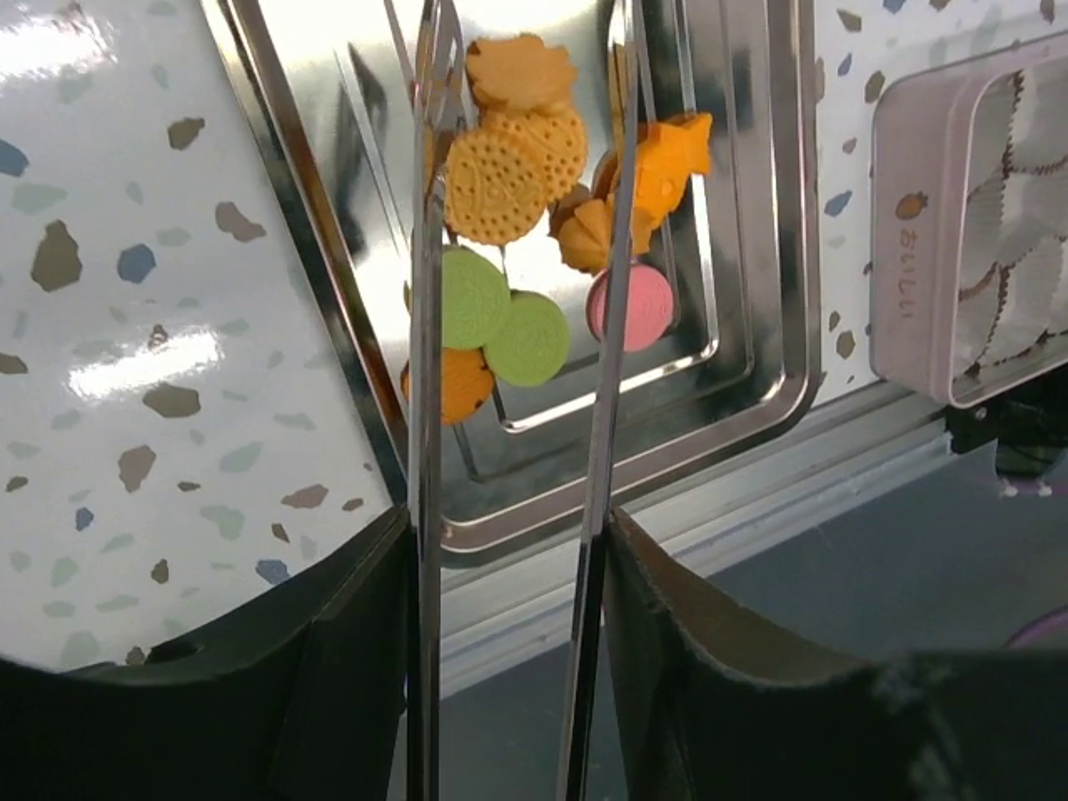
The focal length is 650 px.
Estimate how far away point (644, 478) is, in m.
0.369
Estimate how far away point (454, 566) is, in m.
0.341
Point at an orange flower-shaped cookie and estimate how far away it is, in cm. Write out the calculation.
Location: (518, 74)
Edge pixels: (467, 69), (575, 75)
Size in pixels = √((575 − 467)² + (75 − 69)²) = 108 px
True size ≈ 4.3 cm
Depth = focal length × true size ÷ size in pixels = 650 × 4.3 ÷ 108 = 25.9 cm
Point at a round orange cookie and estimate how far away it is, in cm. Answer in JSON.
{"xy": [464, 371], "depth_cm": 30.5}
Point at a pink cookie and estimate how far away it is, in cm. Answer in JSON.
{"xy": [651, 301], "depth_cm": 33.1}
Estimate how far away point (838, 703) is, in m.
0.040
